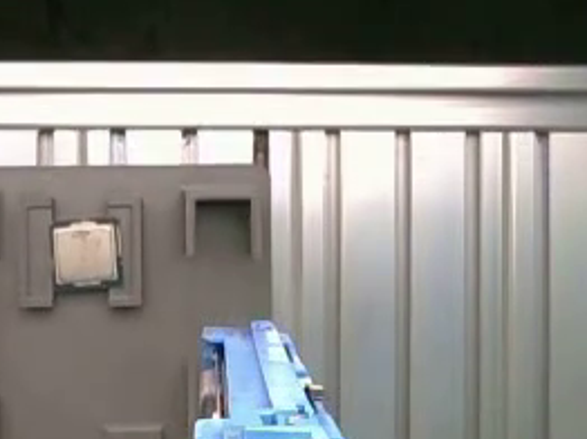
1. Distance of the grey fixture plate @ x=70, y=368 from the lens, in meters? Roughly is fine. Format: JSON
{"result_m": 0.47}
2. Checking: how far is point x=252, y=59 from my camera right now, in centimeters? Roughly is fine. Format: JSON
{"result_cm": 132}
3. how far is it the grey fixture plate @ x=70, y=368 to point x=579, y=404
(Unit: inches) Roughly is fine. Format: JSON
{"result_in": 11}
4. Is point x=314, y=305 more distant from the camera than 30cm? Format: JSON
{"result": true}
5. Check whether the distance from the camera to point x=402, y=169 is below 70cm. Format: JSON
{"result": true}
